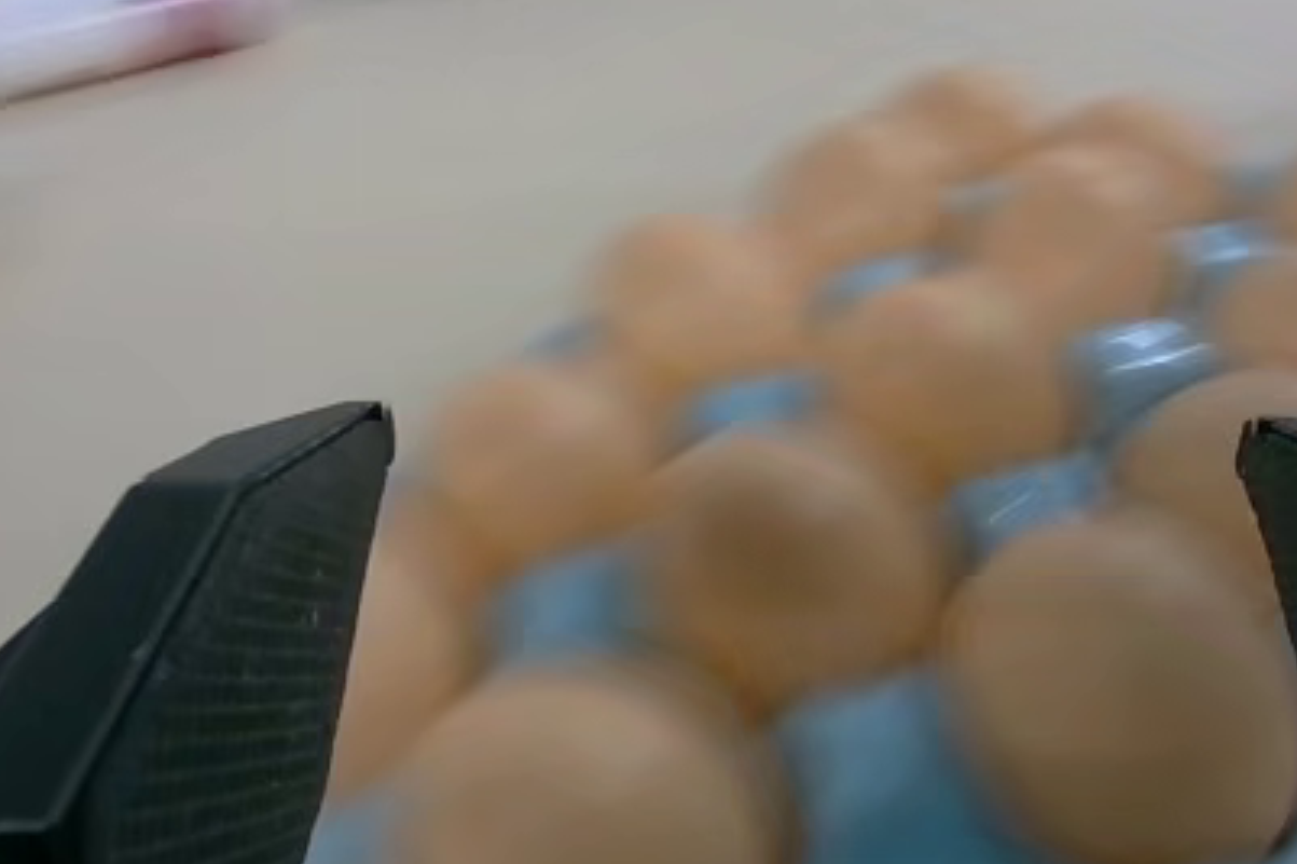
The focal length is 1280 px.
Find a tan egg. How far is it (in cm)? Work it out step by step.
Location: (590, 846)
Opposite edges: (400, 855), (787, 823)
Apparent size = √((787 − 400)² + (855 − 823)²) = 388 px
Real size ≈ 4.0 cm
Distance from the camera = focal length × real size / apparent size = 1280 × 4.0 / 388 = 13.2 cm
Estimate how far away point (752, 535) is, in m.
0.16
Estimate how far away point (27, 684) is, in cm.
6.2
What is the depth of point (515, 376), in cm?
19.5
